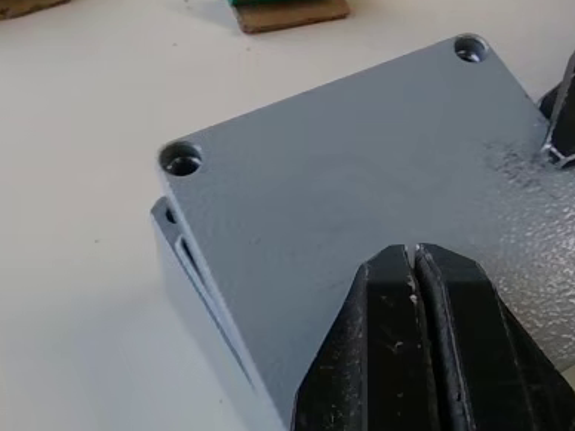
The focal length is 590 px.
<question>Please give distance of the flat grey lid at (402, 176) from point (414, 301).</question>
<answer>1.8 inches</answer>
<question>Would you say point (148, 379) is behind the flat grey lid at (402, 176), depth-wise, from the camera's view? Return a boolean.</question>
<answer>true</answer>
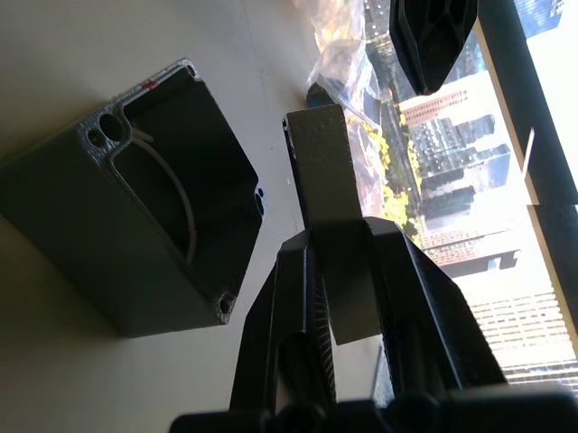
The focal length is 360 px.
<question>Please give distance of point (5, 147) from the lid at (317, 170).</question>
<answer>3.3 inches</answer>
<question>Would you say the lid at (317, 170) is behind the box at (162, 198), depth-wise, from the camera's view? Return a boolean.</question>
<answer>false</answer>
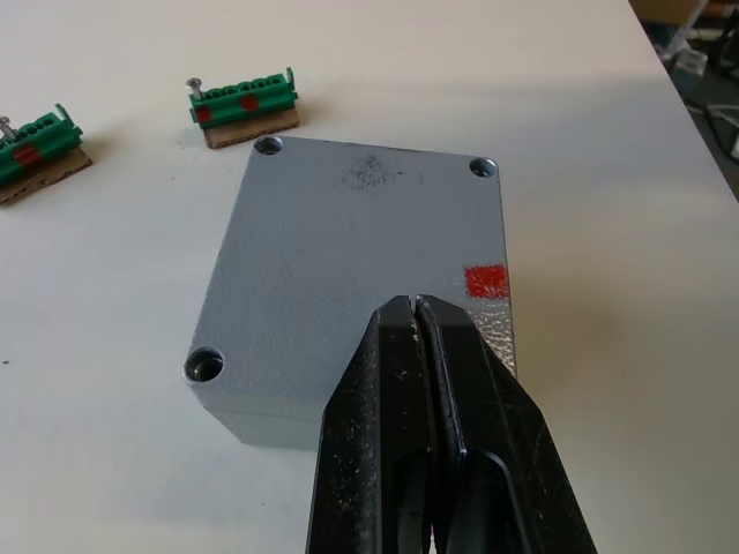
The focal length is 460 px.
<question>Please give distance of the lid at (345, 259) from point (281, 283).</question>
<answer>0.7 inches</answer>
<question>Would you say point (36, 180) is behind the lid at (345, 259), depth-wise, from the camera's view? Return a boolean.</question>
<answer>true</answer>
